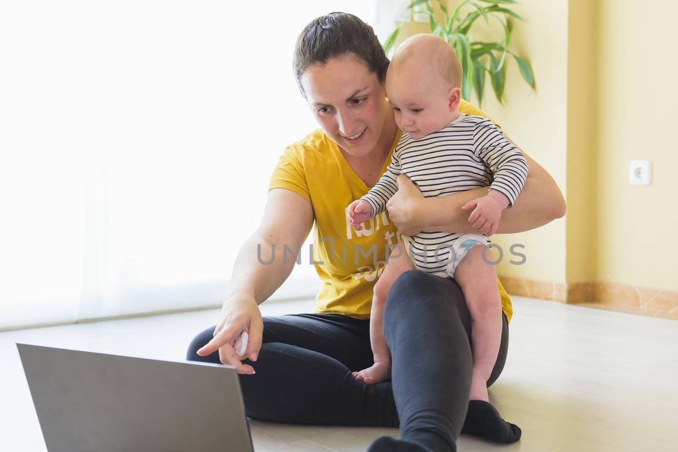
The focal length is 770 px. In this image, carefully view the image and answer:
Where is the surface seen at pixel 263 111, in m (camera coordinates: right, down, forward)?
(-0.33, -0.51, 3.46)

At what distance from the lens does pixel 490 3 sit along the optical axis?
3699mm

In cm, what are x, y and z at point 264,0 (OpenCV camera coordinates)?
(-32, -99, 344)

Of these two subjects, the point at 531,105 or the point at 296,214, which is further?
the point at 531,105

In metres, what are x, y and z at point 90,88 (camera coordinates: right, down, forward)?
(-0.94, -0.52, 3.02)

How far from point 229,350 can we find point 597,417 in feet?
2.79

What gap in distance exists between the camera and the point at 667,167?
9.92ft

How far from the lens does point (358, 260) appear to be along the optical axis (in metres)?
1.77

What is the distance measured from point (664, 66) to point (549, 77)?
1.69ft

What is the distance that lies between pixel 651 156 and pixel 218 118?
182cm

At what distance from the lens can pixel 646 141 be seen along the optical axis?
10.2 ft

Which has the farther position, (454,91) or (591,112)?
(591,112)

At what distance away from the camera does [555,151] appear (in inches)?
132

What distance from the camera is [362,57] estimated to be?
157 centimetres

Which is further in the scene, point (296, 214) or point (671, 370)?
point (671, 370)

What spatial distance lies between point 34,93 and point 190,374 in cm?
221

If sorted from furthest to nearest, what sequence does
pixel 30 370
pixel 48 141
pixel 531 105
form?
pixel 531 105 → pixel 48 141 → pixel 30 370

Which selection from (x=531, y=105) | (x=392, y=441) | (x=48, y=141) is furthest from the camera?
(x=531, y=105)

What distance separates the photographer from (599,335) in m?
2.58

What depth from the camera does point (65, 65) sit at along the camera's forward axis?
2.96 meters

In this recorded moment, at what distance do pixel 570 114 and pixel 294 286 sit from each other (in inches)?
58.4

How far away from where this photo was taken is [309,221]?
174 centimetres

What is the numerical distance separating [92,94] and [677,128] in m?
2.28
